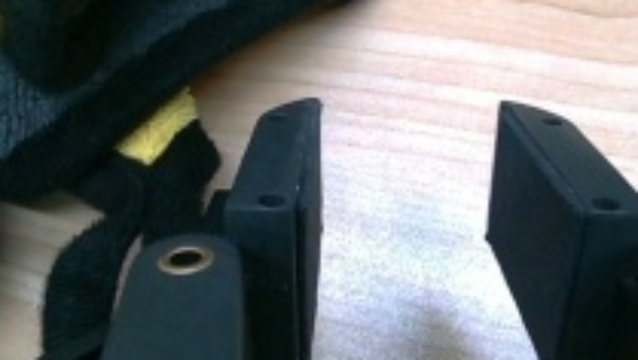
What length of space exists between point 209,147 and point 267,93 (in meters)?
0.021

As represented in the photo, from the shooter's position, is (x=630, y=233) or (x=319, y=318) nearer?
(x=630, y=233)

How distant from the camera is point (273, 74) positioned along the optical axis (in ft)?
0.495

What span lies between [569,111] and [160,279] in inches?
4.33

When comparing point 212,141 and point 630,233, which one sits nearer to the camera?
point 630,233

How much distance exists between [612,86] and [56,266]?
4.89 inches

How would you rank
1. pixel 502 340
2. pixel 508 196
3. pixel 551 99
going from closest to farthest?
pixel 508 196
pixel 502 340
pixel 551 99

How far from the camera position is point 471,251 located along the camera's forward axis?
13.2cm

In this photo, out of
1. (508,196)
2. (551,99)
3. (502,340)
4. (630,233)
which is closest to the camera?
(630,233)

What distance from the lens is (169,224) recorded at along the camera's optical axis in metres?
0.125

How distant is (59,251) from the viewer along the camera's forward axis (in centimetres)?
13.2

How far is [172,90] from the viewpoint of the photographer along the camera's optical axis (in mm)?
133

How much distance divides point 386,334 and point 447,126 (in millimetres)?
48

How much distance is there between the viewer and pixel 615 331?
7.8cm

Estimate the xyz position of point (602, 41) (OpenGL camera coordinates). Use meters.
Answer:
(0.070, 0.034, -0.158)

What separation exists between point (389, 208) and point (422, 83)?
33 mm

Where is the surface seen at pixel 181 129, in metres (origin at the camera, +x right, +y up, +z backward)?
(-0.027, 0.010, -0.135)

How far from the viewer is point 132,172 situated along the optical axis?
0.129 meters

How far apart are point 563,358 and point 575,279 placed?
12 mm

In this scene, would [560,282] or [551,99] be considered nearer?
[560,282]

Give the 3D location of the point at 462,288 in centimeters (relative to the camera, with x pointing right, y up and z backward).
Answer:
(2.8, -2.1, -12.8)

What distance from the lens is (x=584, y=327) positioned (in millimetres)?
79

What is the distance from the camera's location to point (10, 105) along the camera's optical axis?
125 millimetres
